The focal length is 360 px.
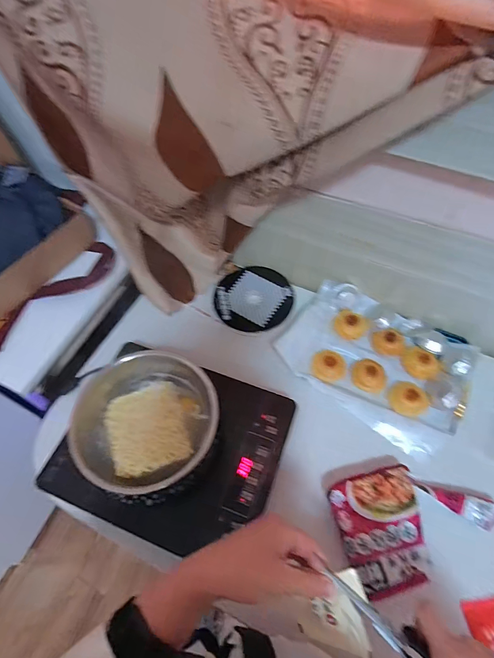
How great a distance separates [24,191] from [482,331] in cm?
99.7

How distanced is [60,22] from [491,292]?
2.593 ft

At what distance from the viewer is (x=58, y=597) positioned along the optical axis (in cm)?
107.4

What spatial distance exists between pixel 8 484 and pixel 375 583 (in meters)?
1.12

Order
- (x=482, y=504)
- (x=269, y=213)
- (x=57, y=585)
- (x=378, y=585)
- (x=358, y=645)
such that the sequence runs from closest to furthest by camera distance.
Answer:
(x=358, y=645), (x=378, y=585), (x=482, y=504), (x=269, y=213), (x=57, y=585)

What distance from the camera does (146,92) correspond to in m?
0.48

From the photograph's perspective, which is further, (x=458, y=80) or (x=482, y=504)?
(x=482, y=504)

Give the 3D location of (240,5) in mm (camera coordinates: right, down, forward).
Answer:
(-7, -384, 429)

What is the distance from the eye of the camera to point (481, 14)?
1.135ft

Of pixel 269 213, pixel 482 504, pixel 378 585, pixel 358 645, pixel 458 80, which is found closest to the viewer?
pixel 358 645

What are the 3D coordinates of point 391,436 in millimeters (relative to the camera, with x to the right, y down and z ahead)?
(254, 190, 637)

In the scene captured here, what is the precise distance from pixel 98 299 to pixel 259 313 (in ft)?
1.10

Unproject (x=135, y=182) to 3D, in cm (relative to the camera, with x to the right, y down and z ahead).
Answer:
(-21.2, -27.8, 68.6)

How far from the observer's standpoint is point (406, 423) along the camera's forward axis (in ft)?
2.15

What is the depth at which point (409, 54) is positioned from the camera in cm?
38.3

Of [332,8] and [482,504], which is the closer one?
[332,8]

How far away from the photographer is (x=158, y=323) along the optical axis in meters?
0.77

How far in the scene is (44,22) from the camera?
0.44 meters

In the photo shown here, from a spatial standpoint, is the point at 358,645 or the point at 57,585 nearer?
the point at 358,645

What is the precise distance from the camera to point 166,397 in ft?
1.93

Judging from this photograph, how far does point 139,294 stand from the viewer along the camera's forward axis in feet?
2.64

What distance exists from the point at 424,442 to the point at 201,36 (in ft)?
2.29

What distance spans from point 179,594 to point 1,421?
103.4cm
